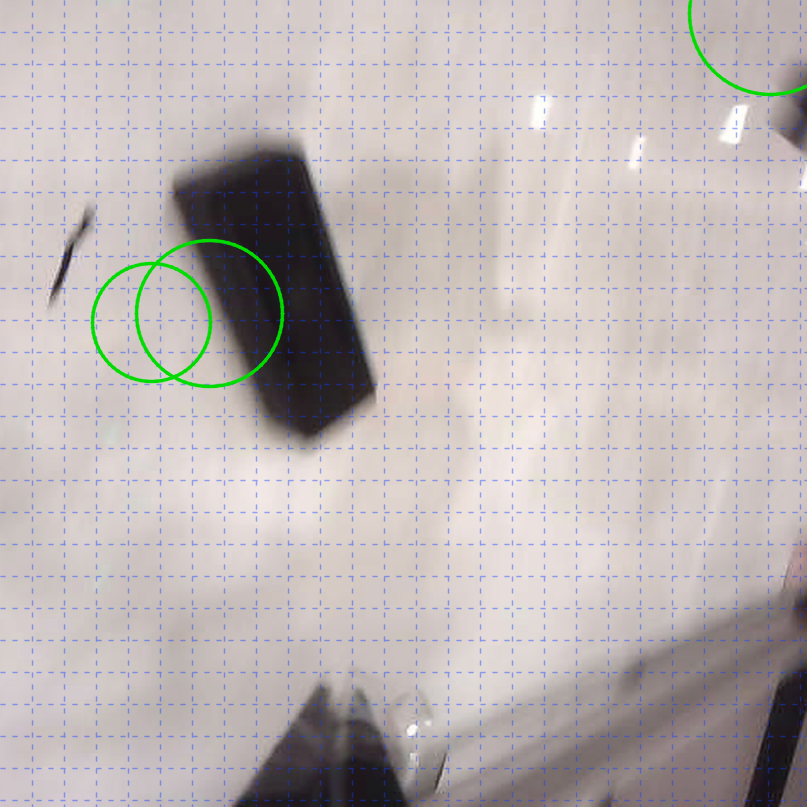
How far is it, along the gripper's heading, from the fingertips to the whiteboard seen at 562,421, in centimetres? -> 39.2
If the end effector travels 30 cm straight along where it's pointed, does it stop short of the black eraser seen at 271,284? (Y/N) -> N.
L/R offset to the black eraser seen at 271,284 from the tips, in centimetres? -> 5.0 left
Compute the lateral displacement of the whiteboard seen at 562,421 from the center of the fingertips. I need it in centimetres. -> 11.2 right
